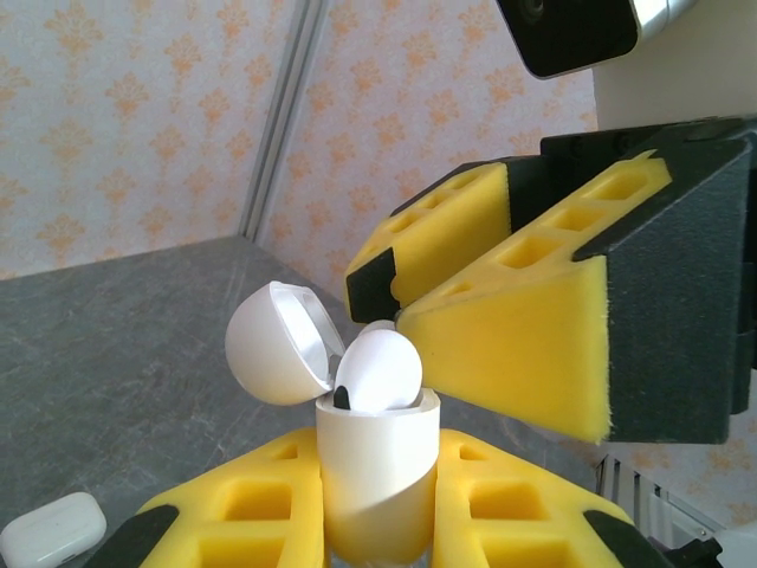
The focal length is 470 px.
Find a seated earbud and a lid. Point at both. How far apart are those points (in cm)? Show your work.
Seated earbud: pixel (380, 373), depth ≈ 7.5 cm
Lid: pixel (282, 336), depth ≈ 7.2 cm
Difference in the image plane ≈ 1.6 cm
Depth difference = 7.5 − 7.2 = 0.3 cm
Distance = √(difference in the image plane² + depth difference²) = √(1.6² + 0.3²) = 1.6 cm
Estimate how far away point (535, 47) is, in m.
0.141
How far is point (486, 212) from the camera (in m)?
0.137
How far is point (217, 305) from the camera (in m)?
0.652
